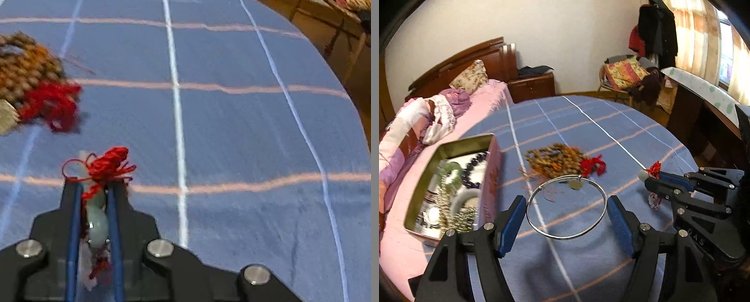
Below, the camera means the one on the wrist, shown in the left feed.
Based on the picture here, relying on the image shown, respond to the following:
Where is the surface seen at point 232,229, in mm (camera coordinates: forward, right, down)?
(165, 27, 41)

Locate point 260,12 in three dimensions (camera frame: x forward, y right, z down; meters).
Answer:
(0.328, 0.093, -0.149)

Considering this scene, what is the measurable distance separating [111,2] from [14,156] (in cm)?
20.7

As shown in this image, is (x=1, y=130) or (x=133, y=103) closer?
(x=1, y=130)

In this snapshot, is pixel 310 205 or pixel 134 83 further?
pixel 134 83

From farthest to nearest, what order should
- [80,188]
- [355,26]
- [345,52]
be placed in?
[345,52] → [355,26] → [80,188]

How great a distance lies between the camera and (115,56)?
0.244 meters

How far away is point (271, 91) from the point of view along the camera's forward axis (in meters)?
0.245

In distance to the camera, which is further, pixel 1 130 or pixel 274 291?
pixel 1 130

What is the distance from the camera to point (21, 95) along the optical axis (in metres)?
0.181

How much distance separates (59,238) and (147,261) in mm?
24

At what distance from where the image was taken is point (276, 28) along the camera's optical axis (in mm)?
311

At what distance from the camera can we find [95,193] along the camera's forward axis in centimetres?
10.4

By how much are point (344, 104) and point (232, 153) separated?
128 mm

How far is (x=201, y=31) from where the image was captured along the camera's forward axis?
285mm

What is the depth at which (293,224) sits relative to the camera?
0.551ft

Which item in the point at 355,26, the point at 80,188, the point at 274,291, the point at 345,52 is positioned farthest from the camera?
the point at 345,52

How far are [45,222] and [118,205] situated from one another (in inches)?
0.90

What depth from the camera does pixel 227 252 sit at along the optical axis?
15.5cm

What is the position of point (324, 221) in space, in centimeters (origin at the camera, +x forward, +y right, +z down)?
(17.0, 8.3, 4.2)

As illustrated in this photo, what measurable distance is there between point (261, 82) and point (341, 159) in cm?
9.1

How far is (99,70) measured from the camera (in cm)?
23.0

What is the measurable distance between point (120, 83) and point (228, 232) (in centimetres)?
13.1
